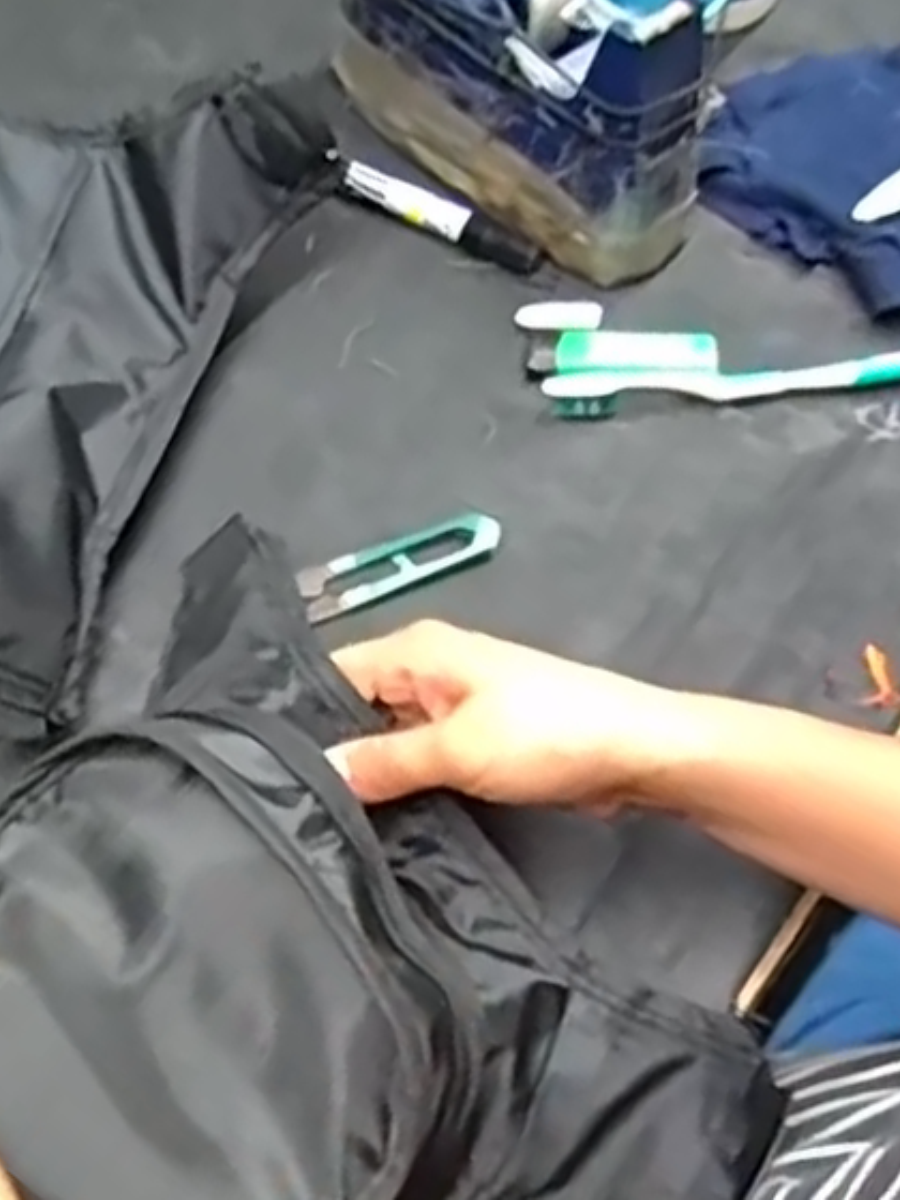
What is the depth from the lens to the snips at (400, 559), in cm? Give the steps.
Edge pixels: (304, 598), (502, 529)
Actual span across the line of sight ≈ 8.5 cm
Span in the image = √((502 - 304)² + (598 - 529)²) = 210 px
Focal length ≈ 1260 px
Depth = focal length × actual span / span in the image = 1260 × 8.5 / 210 = 51.0 cm
